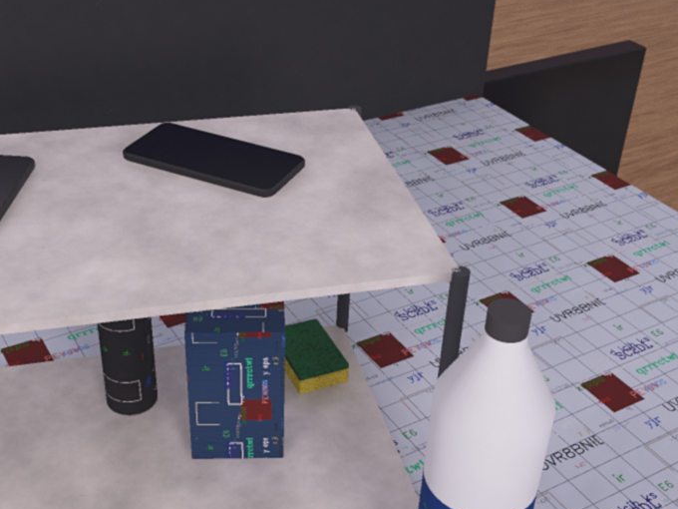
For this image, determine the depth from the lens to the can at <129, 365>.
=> 94.4 cm
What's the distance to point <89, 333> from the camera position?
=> 110.9 cm
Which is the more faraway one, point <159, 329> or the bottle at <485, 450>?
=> point <159, 329>
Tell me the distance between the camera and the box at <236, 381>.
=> 88.6 cm
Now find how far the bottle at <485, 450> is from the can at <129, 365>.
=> 41.8 cm
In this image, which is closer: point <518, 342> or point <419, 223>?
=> point <518, 342>
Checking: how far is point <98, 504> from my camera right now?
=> 88.3 cm
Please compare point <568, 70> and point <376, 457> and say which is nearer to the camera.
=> point <376, 457>
